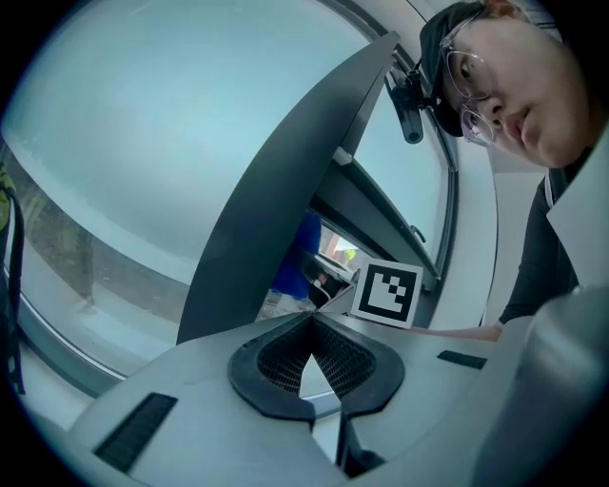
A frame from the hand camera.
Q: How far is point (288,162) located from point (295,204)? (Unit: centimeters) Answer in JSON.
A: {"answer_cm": 5.0}
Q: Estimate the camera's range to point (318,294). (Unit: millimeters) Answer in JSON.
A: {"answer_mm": 216}
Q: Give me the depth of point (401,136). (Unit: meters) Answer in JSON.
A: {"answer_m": 0.443}
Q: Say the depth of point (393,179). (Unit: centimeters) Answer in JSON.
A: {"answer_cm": 43.5}
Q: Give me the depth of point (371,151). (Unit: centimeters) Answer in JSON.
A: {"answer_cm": 37.3}
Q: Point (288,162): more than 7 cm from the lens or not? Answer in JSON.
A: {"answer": true}
